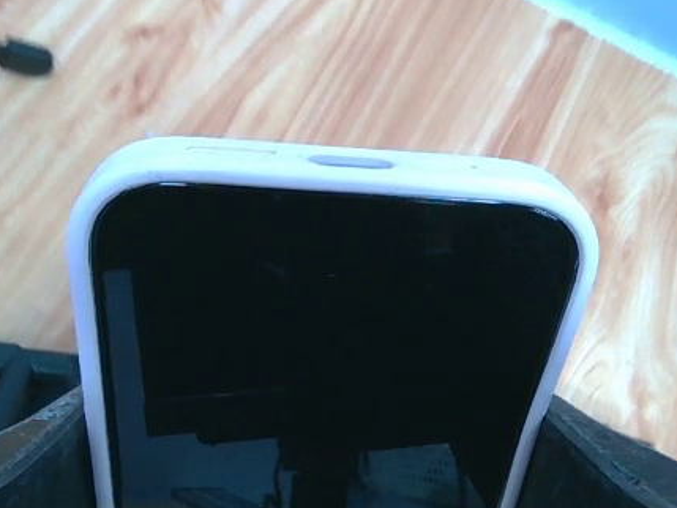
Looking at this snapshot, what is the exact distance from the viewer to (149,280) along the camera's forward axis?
0.094m

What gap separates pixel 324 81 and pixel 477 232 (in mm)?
265

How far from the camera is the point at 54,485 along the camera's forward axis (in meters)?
0.098

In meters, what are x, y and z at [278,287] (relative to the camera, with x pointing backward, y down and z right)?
(-0.096, 0.005, -0.009)

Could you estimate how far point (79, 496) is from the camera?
0.109 metres

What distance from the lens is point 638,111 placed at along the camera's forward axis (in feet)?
1.226

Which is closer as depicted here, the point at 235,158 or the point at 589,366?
the point at 235,158

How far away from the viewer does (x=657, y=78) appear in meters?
0.386

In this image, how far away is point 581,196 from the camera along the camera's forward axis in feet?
1.129

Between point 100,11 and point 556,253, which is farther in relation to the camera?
point 100,11

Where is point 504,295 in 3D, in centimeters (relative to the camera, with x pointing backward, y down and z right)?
(-9.9, 0.6, 2.4)

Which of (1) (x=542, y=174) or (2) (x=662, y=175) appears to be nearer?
(1) (x=542, y=174)

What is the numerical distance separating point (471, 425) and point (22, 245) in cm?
23.3

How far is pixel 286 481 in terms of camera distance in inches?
4.46

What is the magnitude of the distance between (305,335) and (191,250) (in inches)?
0.84

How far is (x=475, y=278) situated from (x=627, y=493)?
34 millimetres

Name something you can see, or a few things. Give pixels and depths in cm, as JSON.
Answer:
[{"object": "phone", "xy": [336, 393], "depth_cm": 10.7}]

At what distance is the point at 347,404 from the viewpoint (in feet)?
0.353
